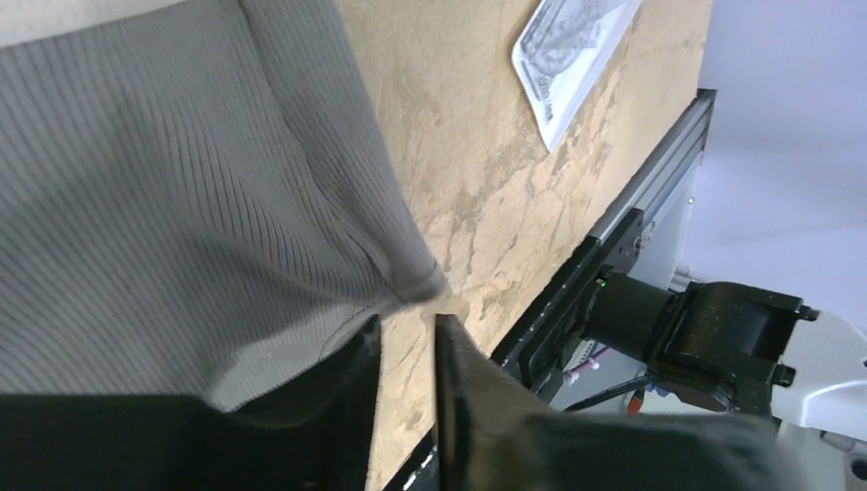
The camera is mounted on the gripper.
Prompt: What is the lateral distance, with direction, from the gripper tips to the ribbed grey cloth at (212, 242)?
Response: Left 5.8 centimeters

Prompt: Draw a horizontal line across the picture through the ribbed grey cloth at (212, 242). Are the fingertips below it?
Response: Yes

